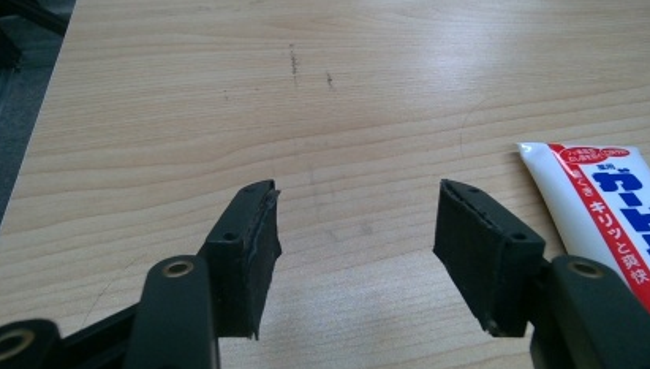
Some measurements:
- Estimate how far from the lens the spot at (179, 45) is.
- roughly 22.8 centimeters
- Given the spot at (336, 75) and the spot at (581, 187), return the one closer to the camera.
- the spot at (581, 187)
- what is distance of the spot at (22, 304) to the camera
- roughly 13.8 centimeters
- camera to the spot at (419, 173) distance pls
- roughly 17.8 centimeters
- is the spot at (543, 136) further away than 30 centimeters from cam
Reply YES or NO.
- NO
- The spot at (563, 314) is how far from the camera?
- roughly 6.0 centimeters
